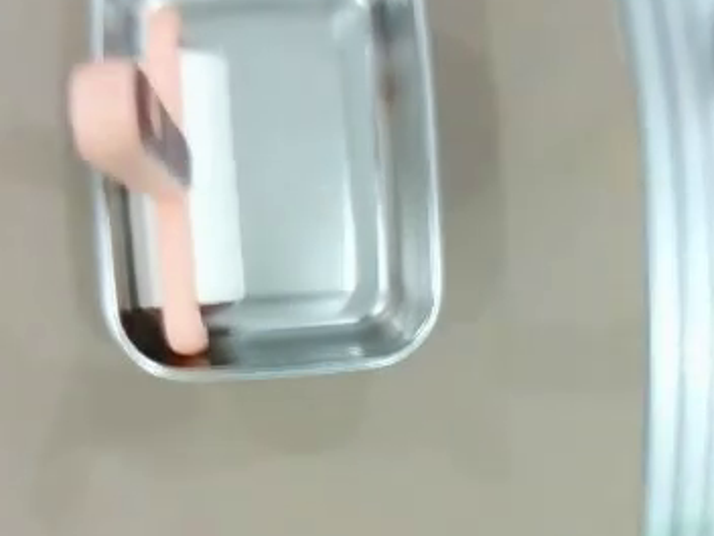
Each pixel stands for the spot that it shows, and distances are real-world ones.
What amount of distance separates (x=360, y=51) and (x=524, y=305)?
0.461 feet

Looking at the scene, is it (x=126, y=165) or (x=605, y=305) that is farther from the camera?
(x=605, y=305)

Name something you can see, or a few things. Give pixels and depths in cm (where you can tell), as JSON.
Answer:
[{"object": "pink handle", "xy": [165, 175]}, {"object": "steel pan", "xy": [355, 132], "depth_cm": 33.1}]

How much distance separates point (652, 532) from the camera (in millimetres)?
510

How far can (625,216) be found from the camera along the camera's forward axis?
35.2 cm

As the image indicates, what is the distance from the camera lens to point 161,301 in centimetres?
27.5

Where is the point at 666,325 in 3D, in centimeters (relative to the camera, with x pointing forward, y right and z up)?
(51.2, 22.9, -3.8)

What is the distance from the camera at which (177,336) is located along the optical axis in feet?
0.890

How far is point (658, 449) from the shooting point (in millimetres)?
511

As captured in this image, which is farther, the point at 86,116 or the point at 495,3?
the point at 495,3

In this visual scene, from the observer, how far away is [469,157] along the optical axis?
1.118ft

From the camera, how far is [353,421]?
0.333 m

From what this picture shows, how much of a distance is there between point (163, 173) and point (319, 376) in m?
0.151

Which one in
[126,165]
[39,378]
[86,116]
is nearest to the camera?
[86,116]

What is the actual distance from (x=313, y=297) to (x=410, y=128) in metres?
0.087

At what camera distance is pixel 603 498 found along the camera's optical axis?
350 millimetres

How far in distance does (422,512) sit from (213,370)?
135mm

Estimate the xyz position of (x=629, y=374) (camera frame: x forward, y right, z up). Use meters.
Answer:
(0.352, 0.138, -0.051)
